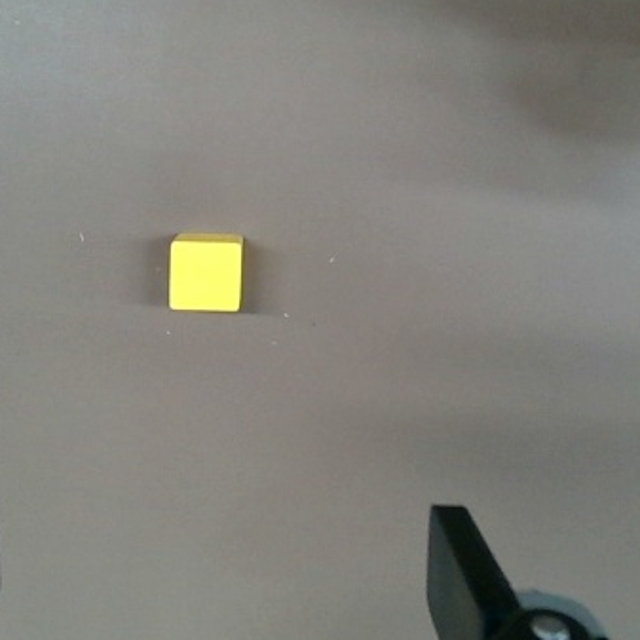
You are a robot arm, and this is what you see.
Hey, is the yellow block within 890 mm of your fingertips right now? yep
